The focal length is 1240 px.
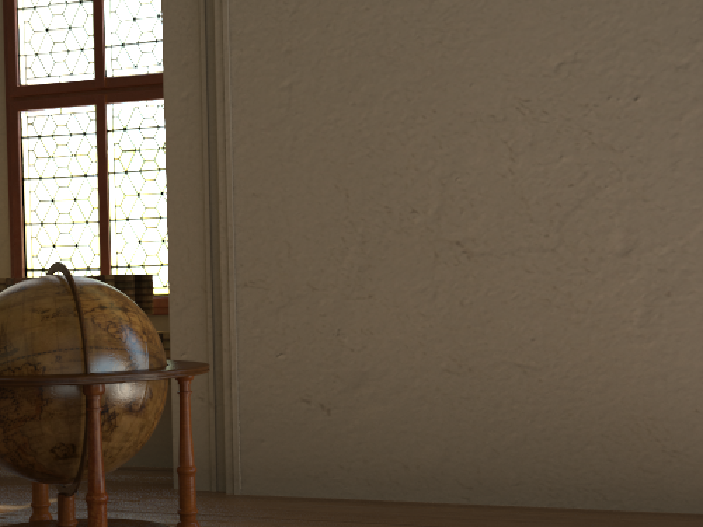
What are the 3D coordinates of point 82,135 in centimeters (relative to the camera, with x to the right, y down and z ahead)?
(-204, -97, 941)

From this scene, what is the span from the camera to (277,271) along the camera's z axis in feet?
25.6

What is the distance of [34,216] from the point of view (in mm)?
9544

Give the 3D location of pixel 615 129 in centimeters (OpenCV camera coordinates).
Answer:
(149, -75, 714)

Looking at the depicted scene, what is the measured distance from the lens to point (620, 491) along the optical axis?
7091 mm

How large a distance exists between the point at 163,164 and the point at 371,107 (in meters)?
2.18

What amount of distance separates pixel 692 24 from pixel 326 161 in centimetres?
226

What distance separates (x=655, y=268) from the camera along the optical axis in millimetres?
7051

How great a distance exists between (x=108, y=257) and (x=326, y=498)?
108 inches

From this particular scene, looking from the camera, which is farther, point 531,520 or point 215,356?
point 215,356

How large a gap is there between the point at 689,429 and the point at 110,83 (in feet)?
16.0

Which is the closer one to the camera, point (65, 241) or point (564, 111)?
point (564, 111)

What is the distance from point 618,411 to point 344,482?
173 centimetres

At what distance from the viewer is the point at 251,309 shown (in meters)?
7.86

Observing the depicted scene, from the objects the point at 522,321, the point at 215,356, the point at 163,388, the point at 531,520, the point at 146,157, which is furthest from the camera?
the point at 146,157

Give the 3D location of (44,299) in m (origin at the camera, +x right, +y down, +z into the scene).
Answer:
(-1.26, 0.15, 5.06)

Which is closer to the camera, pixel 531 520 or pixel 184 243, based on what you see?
pixel 531 520

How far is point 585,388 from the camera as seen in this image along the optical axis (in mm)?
7167

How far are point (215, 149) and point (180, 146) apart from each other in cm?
26

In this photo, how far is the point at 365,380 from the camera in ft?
25.0

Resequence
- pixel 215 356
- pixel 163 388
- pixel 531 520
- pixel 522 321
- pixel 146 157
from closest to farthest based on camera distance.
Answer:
pixel 163 388, pixel 531 520, pixel 522 321, pixel 215 356, pixel 146 157

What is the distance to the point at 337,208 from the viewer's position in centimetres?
768

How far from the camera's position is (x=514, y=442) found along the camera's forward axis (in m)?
7.30
